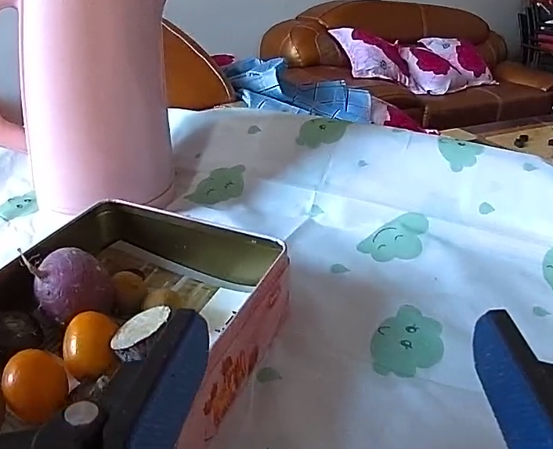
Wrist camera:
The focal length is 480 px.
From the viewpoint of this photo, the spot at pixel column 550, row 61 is 333.6 cm away.
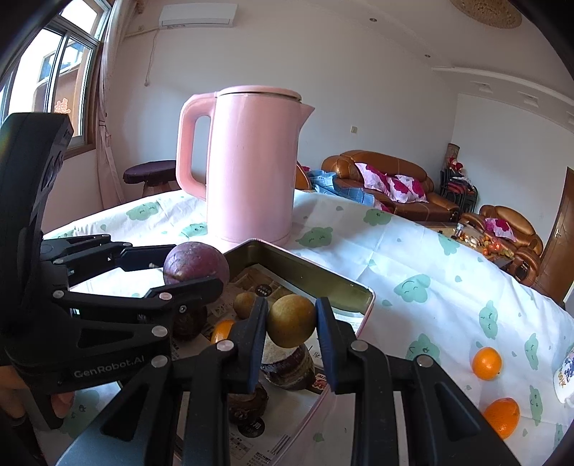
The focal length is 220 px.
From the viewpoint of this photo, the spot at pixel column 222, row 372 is 6.4 cm away.
